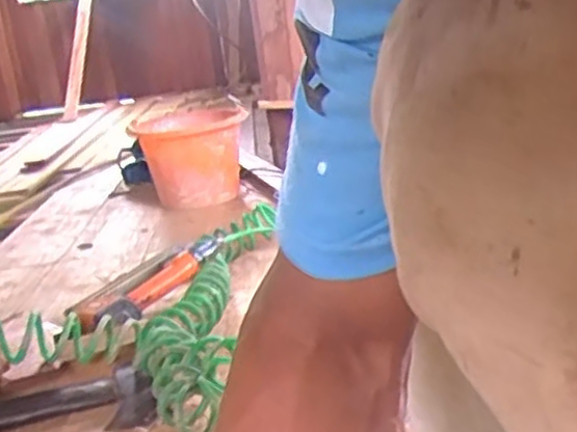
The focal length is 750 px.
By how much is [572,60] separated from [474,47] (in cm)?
2.2

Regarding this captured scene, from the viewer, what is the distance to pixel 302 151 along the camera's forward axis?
30.1 cm

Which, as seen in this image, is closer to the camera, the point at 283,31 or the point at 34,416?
the point at 34,416

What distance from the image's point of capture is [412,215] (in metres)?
0.185

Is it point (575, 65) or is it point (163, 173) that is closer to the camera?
point (575, 65)

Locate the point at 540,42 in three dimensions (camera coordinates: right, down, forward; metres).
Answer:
(0.051, -0.035, 0.152)

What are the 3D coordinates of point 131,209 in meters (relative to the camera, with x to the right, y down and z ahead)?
(-0.352, -0.015, 1.673)

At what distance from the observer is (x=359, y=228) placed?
285 millimetres

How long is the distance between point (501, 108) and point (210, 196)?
1.532 metres

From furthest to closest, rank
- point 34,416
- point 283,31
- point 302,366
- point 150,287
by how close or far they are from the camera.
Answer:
point 283,31 → point 150,287 → point 34,416 → point 302,366

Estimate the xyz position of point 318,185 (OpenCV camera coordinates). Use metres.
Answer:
(0.012, -0.012, 0.291)

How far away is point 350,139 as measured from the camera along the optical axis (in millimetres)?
273

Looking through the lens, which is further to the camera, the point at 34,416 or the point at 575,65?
the point at 34,416

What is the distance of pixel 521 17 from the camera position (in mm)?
155

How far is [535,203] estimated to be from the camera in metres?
0.157

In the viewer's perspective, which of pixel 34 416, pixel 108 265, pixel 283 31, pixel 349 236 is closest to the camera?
pixel 349 236

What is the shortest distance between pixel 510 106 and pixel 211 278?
961 millimetres

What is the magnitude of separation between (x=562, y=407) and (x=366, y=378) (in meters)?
0.165

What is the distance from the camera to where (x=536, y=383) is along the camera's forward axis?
0.179 meters

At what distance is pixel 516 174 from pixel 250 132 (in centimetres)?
205.2

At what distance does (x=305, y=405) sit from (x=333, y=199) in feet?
0.309

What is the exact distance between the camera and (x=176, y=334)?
828 mm

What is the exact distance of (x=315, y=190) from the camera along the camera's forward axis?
0.960ft
